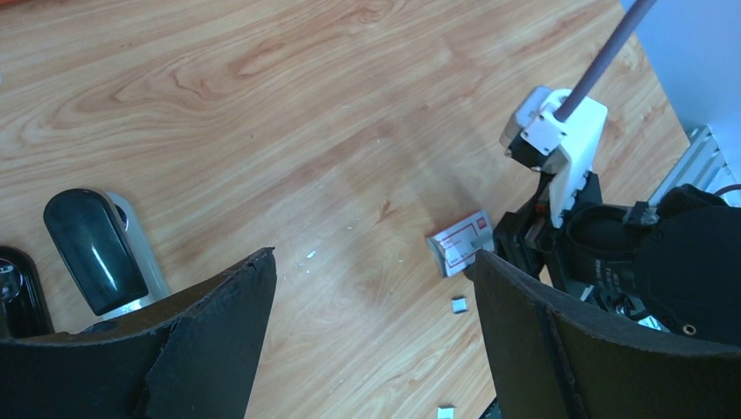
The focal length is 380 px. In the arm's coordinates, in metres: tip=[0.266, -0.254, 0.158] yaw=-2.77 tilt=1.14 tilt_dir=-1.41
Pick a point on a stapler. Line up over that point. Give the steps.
Stapler: pixel (96, 249)
Going straight down, the gripper lands at: (291, 272)
Offset right in the image ≈ -0.111 m
Offset up in the image ≈ 0.006 m
Image right, in the arm's axes = (cos(yaw), sin(yaw)) = (cos(-2.77), sin(-2.77)) = (-0.932, -0.363)
Image up, in the arm's axes = (-sin(yaw), cos(yaw)) = (0.363, -0.932)
Move = offset right * image right + offset up * image up = -0.111 * (-0.932, -0.363) + 0.006 * (0.363, -0.932) = (0.106, 0.035) m
Target = tip + move = (0.266, -0.254) + (0.106, 0.035) = (0.372, -0.219) m
Length of the move = sqrt(0.106^2 + 0.035^2) = 0.112 m
Lined up before the move (within 0.02 m)? 0.112 >= 0.02, so no
